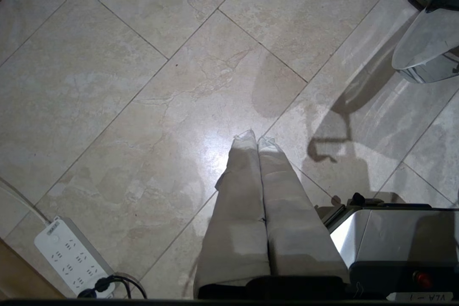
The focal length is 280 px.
the white power strip how wide
[mm] 107
The white power strip: how long? [mm] 191
